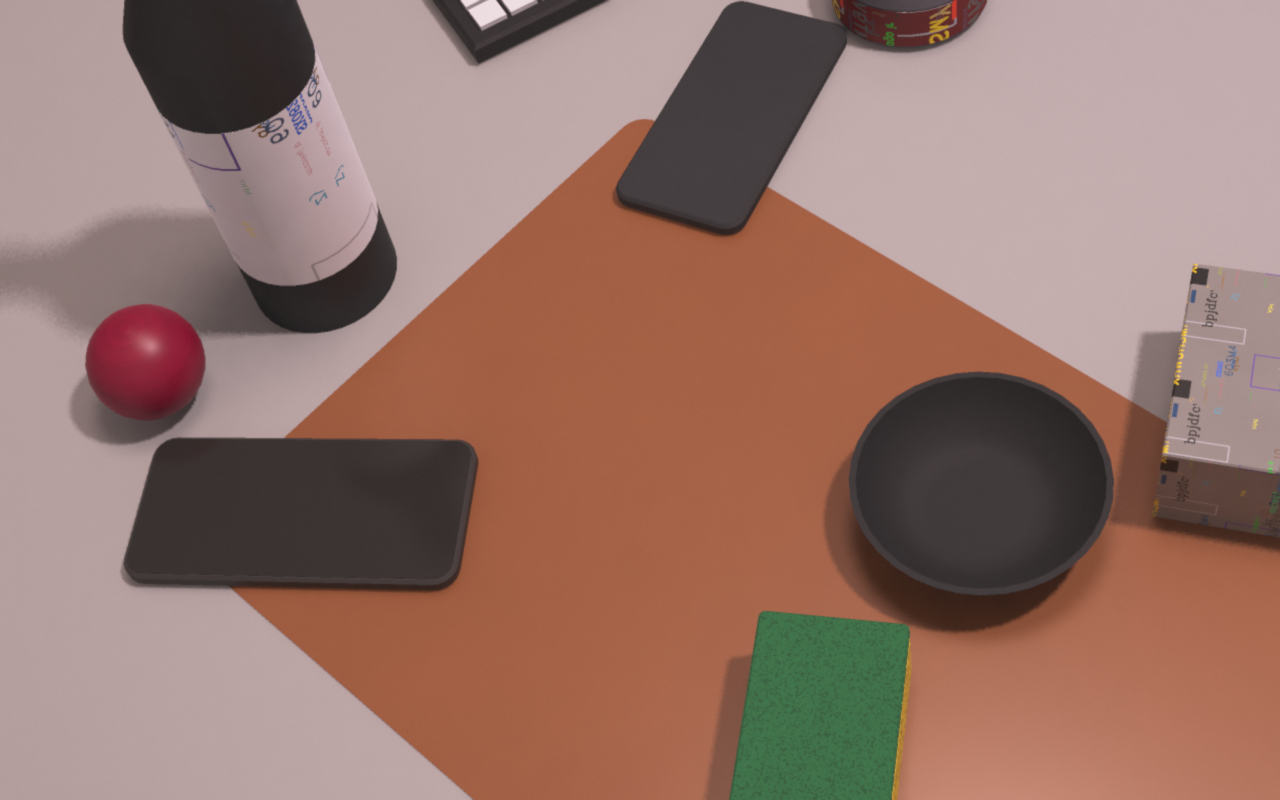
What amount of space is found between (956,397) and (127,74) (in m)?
0.524

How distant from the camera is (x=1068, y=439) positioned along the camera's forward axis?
0.827 m

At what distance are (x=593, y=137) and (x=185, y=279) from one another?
0.743 feet

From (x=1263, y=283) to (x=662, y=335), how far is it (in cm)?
27.9

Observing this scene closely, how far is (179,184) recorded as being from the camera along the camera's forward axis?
1.016 meters

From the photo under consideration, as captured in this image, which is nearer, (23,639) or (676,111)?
(23,639)

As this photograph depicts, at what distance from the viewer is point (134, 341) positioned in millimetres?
886

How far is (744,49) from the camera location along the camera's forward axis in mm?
1001

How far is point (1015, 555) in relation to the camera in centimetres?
81.6

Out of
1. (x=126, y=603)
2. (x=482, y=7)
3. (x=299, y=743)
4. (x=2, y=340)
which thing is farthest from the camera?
(x=482, y=7)

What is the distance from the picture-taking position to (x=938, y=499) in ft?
2.744

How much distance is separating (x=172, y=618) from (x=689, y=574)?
240 mm

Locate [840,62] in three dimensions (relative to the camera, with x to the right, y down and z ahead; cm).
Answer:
(10.7, -18.0, 99.8)

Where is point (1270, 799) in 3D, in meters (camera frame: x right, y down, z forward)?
(0.251, 0.159, 0.744)

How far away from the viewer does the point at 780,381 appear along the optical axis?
2.915ft

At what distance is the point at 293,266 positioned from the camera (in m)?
0.900

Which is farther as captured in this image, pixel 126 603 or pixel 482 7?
pixel 482 7
